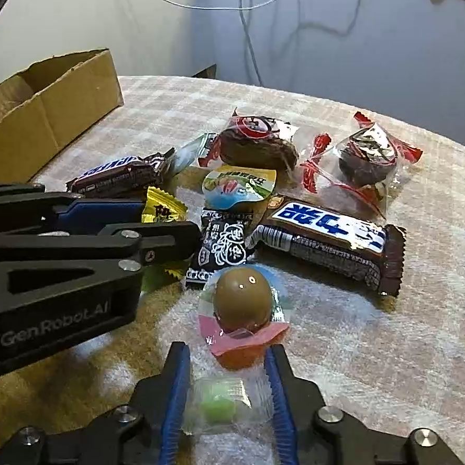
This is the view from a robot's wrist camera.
Question: What's the brown egg candy's width? Give it in mm.
Answer: The brown egg candy: about 25 millimetres.

Question: Give the depth of the brown egg candy relative to the camera. Give it in mm.
Answer: Its depth is about 134 millimetres.

Question: If I'm looking through this camera, how far away is the box? Give it in mm.
Answer: The camera is 187 millimetres from the box.

